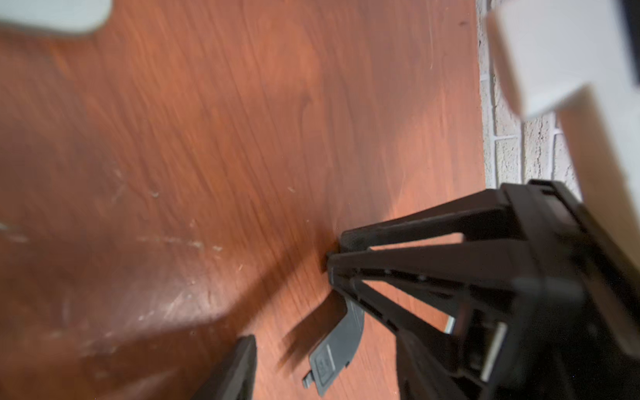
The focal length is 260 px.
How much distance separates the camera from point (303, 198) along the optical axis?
4.85 inches

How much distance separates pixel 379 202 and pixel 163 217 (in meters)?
0.13

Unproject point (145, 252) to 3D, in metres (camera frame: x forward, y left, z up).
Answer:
(0.076, 0.050, -0.014)

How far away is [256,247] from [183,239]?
28 mm

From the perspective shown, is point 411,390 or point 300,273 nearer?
point 411,390

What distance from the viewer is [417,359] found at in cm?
7.7

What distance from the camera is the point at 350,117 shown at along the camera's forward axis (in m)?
0.15

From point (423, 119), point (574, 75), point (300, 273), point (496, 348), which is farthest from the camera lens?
point (423, 119)

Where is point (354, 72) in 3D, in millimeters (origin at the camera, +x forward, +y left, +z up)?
(152, -21, 71)

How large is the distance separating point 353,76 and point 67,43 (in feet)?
0.40

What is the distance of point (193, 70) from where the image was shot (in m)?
0.08

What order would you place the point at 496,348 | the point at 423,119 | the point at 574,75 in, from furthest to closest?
the point at 423,119
the point at 496,348
the point at 574,75

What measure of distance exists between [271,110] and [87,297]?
8.0 cm

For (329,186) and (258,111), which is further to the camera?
(329,186)

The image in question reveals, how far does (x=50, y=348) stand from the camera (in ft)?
0.21

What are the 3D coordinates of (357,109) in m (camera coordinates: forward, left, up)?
(0.155, -0.023, 0.051)

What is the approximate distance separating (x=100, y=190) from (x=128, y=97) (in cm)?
2.4

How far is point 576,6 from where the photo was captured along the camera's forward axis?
0.06 metres

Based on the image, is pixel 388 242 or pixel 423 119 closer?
pixel 388 242

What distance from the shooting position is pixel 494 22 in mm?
66

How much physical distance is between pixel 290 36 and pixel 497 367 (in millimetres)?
150

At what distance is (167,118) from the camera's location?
0.261ft

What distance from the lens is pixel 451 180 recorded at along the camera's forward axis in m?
0.31
